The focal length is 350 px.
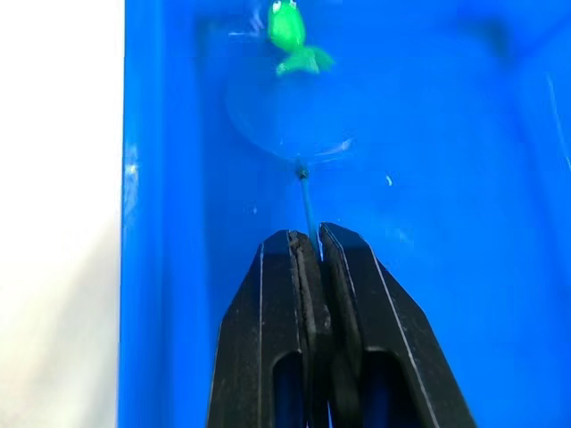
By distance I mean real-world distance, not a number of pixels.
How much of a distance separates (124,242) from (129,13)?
0.216 feet

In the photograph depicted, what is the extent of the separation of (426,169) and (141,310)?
132 mm

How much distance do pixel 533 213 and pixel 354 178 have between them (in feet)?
0.278

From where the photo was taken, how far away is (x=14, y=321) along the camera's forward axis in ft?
0.449

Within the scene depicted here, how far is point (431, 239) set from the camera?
151 millimetres

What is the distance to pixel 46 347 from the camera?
0.445 ft

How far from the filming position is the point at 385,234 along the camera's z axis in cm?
15.0

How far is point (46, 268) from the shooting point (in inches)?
5.64

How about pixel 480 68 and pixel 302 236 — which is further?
pixel 480 68

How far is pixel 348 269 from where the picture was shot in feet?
0.223

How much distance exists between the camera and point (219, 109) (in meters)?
0.156

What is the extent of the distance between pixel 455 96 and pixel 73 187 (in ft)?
0.600

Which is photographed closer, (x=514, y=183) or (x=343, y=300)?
(x=343, y=300)

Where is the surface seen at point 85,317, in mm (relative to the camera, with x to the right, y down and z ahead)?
(-81, 43, 139)

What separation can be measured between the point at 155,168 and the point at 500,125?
159 mm

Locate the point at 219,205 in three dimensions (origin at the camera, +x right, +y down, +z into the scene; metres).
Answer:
(-0.028, -0.003, 0.146)

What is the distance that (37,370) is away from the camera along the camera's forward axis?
13.3 cm

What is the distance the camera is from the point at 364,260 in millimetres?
70

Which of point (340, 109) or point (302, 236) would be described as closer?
point (302, 236)

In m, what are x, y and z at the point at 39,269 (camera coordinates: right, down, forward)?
(-0.102, 0.024, 0.143)

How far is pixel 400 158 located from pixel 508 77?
0.244 ft
